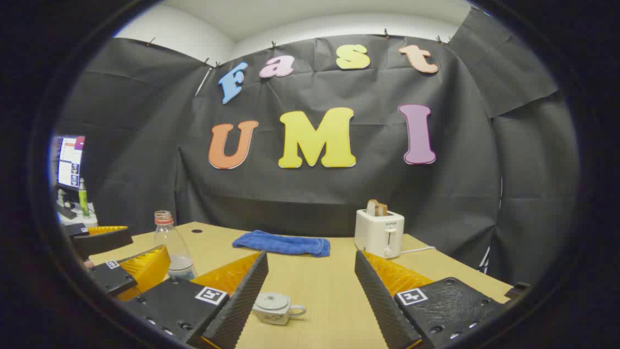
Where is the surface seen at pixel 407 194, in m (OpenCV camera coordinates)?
(0.404, 0.093, 0.647)

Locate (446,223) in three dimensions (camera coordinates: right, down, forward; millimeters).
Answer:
(593, 240, 571)

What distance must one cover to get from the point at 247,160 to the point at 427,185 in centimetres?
85.2

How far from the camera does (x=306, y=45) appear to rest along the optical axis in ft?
2.866

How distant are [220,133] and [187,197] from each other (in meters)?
0.526

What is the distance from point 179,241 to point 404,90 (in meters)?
0.991

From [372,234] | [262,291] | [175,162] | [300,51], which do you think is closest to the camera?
[262,291]

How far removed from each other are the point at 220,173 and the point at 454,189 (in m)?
1.166

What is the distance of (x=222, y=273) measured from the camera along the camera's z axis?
9.3cm

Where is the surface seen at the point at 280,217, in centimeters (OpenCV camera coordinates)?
(-13.7, 22.2, 78.0)

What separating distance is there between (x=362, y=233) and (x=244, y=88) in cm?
112.7

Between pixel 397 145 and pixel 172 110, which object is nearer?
pixel 397 145

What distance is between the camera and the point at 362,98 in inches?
28.97

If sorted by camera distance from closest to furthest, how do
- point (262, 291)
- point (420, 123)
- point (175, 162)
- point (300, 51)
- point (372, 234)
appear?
point (262, 291), point (372, 234), point (420, 123), point (300, 51), point (175, 162)

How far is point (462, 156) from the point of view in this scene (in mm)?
551

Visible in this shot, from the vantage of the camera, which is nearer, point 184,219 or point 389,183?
point 389,183

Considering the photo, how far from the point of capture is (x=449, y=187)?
1.888ft

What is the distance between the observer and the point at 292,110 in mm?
834

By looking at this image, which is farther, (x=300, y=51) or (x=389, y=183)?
(x=300, y=51)

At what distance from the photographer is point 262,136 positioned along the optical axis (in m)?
0.857

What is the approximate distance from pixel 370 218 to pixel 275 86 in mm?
902

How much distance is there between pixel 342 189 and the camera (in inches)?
28.36

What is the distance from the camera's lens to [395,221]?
46.0cm
